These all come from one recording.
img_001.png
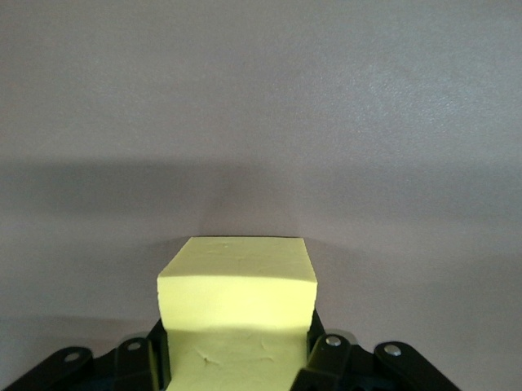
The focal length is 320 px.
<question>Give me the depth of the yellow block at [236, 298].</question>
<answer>From the lens, the yellow block at [236, 298] is about 120 mm away.</answer>
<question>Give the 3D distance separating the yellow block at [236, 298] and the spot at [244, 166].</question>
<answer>The yellow block at [236, 298] and the spot at [244, 166] sit about 77 mm from each other.</answer>
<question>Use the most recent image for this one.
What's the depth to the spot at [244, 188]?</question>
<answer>Looking through the camera, the spot at [244, 188] is about 175 mm away.</answer>
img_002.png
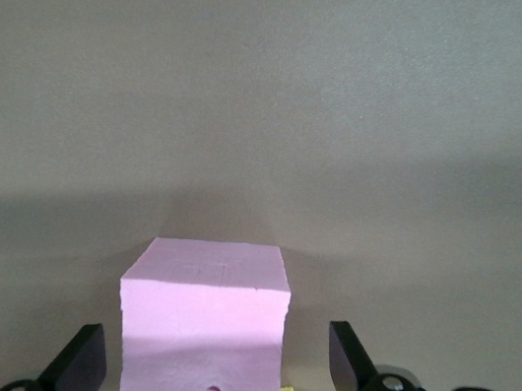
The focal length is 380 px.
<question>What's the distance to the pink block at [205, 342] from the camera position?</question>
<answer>The camera depth at the pink block at [205, 342] is 136 mm.</answer>
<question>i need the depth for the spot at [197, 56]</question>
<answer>From where the picture was taken, the spot at [197, 56] is about 179 mm away.</answer>
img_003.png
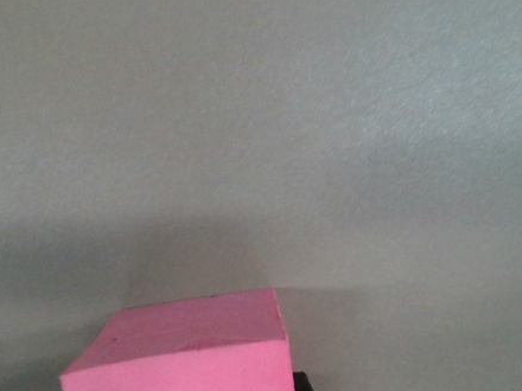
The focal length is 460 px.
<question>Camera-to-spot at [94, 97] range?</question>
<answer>From the lens, the spot at [94, 97] is about 166 mm away.</answer>
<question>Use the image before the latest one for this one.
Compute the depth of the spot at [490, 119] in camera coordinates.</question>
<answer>The spot at [490, 119] is at a depth of 191 mm.</answer>
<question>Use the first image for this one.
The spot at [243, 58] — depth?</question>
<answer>The spot at [243, 58] sits 164 mm from the camera.</answer>
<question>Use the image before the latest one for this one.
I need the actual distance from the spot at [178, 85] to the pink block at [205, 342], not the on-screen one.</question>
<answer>Between the spot at [178, 85] and the pink block at [205, 342], the distance is 116 mm.</answer>
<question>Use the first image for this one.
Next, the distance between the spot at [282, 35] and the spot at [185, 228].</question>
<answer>The segment joining the spot at [282, 35] and the spot at [185, 228] has a length of 116 mm.</answer>
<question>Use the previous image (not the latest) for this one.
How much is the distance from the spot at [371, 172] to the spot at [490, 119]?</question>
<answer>The distance separating the spot at [371, 172] and the spot at [490, 119] is roughly 64 mm.</answer>
